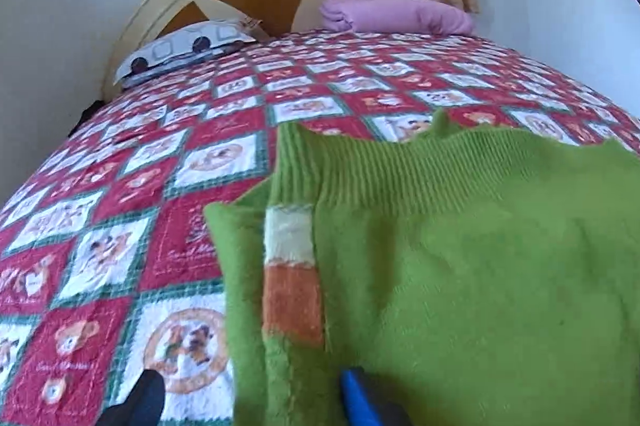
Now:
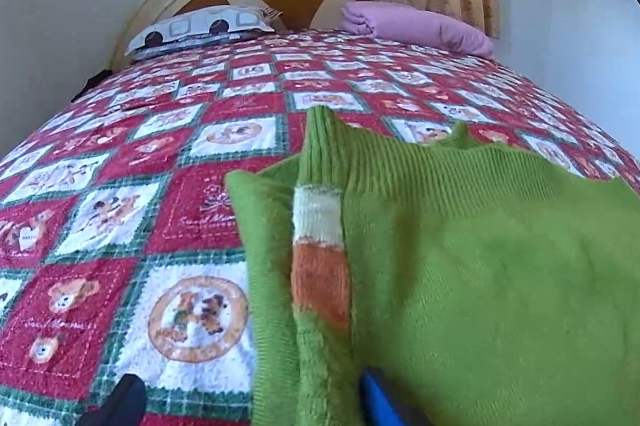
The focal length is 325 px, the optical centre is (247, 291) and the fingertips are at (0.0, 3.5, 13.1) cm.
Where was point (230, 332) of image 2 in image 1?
[216, 361]
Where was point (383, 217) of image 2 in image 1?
[356, 226]
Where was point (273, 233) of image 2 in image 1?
[245, 262]
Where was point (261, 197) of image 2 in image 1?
[234, 227]
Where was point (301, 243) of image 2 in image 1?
[271, 265]
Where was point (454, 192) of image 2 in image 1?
[434, 186]
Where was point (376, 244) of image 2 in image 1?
[349, 255]
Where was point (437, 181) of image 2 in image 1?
[416, 177]
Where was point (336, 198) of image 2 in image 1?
[307, 214]
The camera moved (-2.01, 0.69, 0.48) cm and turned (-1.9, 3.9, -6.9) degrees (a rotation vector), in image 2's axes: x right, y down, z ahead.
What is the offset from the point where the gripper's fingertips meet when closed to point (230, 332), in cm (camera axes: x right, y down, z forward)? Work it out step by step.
Match in image 1: (216, 361)
Lens distortion: small
With the camera's turn undone = (216, 361) rotated by (1.9, -3.9, 6.9) degrees = (186, 345)
Disparity in x = 186 − 230 = -44 px
Pixels from centre = 186 − 247 = -61 px
Depth = (focal length × move right − pixels from centre × move ahead) / disparity = (325 × (-2.01) − (-61) × 0.48) / (-44) = (-653.25 − (-29.28)) / (-44) = -623.97 / (-44) = 14.2 cm
Right of the camera = (x − centre x) × depth / focal length = (230 − 247) × 14.2 / 325 = -0.7 cm
Down from the camera = (y − centre y) × depth / focal length = (332 − 291) × 14.2 / 325 = 1.8 cm
From the fingertips = (right, down, depth) − fingertips = (-0.7, 1.8, 14.2) − (0.0, 3.5, 13.1) = (-0.7, -1.7, 1.1) cm
Between the fingers? no
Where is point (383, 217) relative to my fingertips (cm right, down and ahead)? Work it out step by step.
Match in image 1: (356, 226)
Lens distortion: too large to triangulate
Depth by eye ≈ 14.6 cm
Right of the camera ≈ 6.6 cm
Down from the camera ≈ -3.6 cm
From the fingertips = (right, down, depth) − fingertips = (6.6, -3.6, 14.6) − (0.0, 3.5, 13.1) = (6.6, -7.1, 1.5) cm
Between the fingers? no
